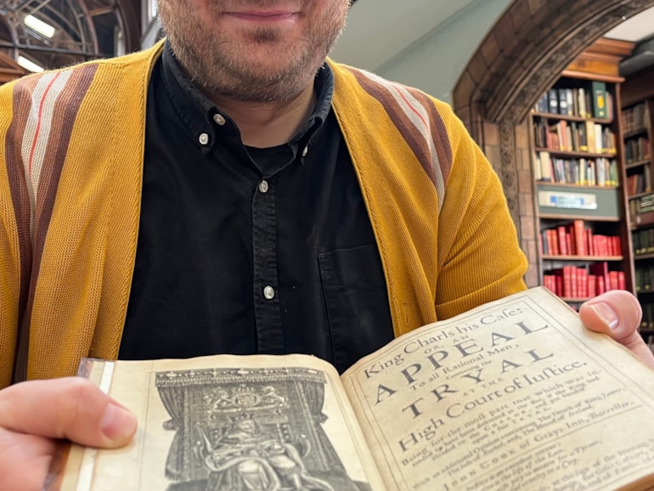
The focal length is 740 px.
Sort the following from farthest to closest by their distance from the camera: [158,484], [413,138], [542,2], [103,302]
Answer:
[542,2] → [413,138] → [103,302] → [158,484]

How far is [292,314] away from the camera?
44.8 inches

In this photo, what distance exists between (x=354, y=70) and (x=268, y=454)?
1048 mm

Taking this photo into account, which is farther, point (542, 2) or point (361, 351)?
point (542, 2)

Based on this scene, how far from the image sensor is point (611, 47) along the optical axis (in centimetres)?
684

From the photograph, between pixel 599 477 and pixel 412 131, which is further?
pixel 412 131

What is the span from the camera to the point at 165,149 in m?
1.15

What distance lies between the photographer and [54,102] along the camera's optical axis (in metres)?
1.10

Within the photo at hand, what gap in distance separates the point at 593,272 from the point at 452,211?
5.76 metres

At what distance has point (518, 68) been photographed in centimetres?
528

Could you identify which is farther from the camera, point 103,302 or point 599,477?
point 103,302

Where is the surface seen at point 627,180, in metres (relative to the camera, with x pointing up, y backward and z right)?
(0.67, -7.63, 3.10)

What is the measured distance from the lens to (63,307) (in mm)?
1003

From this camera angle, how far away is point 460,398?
0.61 m

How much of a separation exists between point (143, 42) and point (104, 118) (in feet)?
30.2

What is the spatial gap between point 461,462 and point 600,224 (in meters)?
6.75

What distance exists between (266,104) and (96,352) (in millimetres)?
459

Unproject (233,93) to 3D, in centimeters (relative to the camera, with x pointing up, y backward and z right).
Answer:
(24, -114, -14)

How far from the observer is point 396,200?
3.99 ft

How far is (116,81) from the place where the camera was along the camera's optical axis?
117 cm

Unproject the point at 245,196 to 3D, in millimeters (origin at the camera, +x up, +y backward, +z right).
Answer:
(77, -1157, -127)

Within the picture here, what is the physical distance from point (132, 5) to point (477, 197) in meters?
10.8

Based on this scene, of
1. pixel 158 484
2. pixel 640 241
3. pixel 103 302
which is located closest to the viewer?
pixel 158 484
